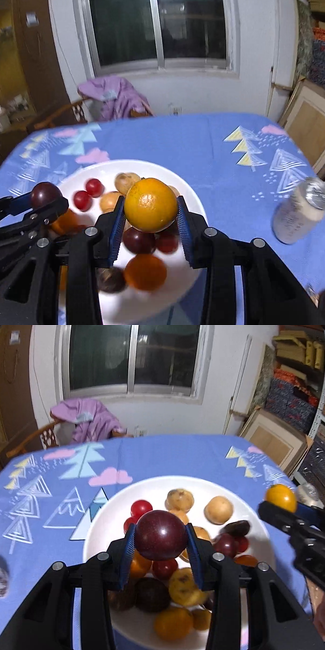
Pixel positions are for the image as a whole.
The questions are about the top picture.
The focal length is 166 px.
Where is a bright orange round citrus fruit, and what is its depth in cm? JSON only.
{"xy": [151, 204], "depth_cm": 10.1}
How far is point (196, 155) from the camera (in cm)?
32.8
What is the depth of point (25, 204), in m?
0.140
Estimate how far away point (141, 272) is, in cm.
13.8
